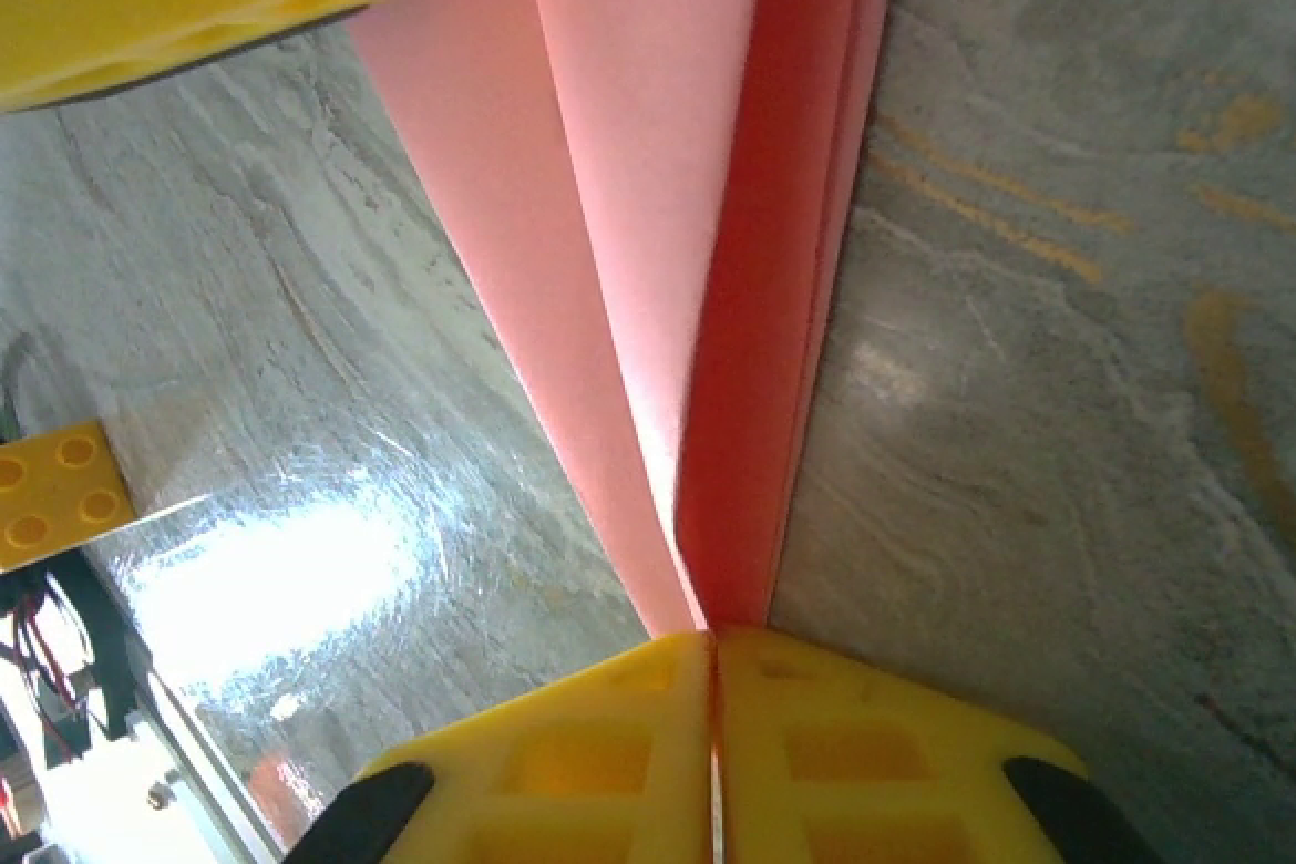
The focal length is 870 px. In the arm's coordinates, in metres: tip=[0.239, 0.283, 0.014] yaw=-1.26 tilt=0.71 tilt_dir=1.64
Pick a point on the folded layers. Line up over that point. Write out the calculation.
Folded layers: pixel (732, 231)
Going straight down, the gripper lands at: (729, 663)
Error right in the image ≈ 0.004 m
Error up in the image ≈ 0.048 m
Image right, in the arm's axes = (cos(yaw), sin(yaw)) = (cos(-1.26), sin(-1.26)) = (0.306, -0.952)
Image up, in the arm's axes = (-sin(yaw), cos(yaw)) = (0.952, 0.306)
Move = error right × image right + error up × image up = 0.004 × (0.306, -0.952) + 0.048 × (0.952, 0.306) = (0.047, 0.011) m
Goal = tip + move = (0.239, 0.283) + (0.047, 0.011) = (0.286, 0.294) m
Length of the move = √(0.047² + 0.011²) = 0.048 m
Lined up to begin with (within 0.02 m)? 0.048 ≥ 0.02, so no
